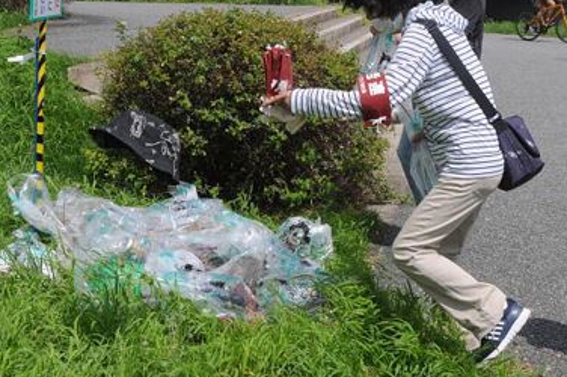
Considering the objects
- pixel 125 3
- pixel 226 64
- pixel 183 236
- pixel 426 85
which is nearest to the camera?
pixel 426 85

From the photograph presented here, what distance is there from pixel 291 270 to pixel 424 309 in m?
0.63

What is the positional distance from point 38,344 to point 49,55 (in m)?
5.90

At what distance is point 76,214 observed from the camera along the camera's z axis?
13.8 feet

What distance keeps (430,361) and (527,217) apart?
2761mm

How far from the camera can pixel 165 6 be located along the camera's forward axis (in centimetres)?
1811

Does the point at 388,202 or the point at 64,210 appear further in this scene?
the point at 388,202

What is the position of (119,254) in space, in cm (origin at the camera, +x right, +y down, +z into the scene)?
(-70, 28, 378)

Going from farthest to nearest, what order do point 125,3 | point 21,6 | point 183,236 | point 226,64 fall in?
point 125,3 → point 21,6 → point 226,64 → point 183,236

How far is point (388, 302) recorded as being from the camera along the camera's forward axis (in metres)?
3.75

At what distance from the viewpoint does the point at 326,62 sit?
17.5ft

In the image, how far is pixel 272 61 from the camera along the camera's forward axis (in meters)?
3.20

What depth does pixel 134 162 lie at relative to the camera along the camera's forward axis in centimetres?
503

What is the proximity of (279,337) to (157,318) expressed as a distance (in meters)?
0.47

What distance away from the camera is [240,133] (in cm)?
505

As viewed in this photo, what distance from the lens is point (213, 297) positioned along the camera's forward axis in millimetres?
3566

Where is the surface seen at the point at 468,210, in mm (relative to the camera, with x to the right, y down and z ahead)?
(713, 85, 3289)

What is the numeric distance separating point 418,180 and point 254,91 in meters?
1.22

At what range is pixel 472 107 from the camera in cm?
323

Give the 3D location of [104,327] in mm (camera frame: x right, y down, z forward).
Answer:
(-656, 512, 3251)

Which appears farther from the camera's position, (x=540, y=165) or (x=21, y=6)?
(x=21, y=6)

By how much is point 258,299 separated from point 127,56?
220 centimetres

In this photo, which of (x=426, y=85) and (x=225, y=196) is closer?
(x=426, y=85)
